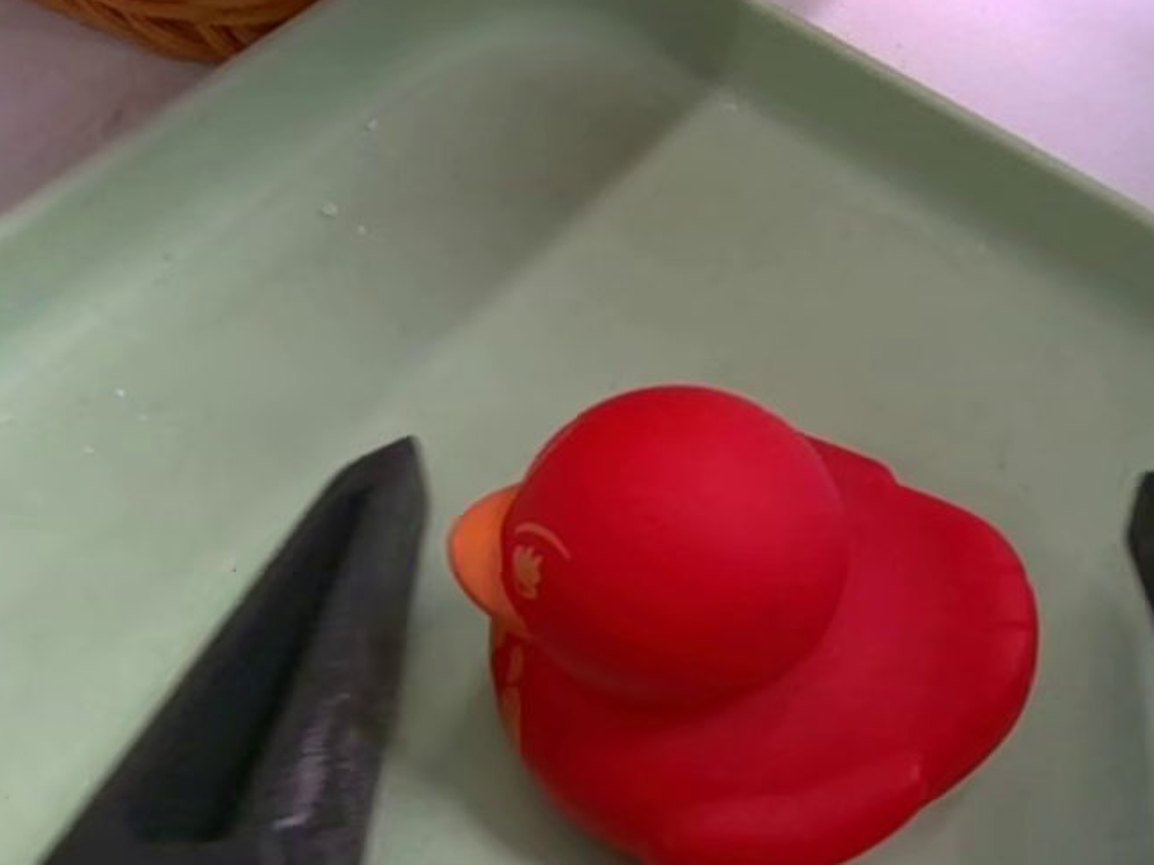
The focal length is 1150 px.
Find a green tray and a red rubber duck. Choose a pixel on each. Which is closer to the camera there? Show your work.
Green tray: at (544, 189), depth: about 15.7 cm
Red rubber duck: at (766, 615), depth: about 8.6 cm
Depths: 8.6 < 15.7
Closer to the camera: red rubber duck
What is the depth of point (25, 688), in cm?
11.4
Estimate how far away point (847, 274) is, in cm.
15.5
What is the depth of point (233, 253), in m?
0.145
